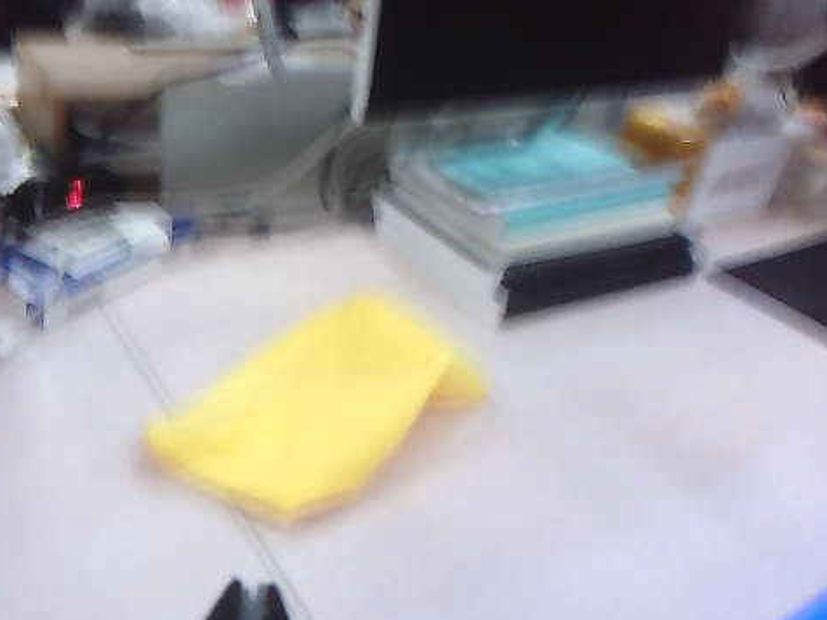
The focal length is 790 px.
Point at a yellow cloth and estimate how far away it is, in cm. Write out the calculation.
Pixel: (289, 435)
Opposite edges: (209, 488), (432, 335)
Span in the image = √((432 - 209)² + (488 - 335)²) = 270 px
Physical span ≈ 19.2 cm
Distance = focal length × physical span / span in the image = 790 × 19.2 / 270 = 56.2 cm
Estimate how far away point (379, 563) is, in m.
0.471
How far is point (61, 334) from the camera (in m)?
0.639
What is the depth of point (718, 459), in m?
0.596
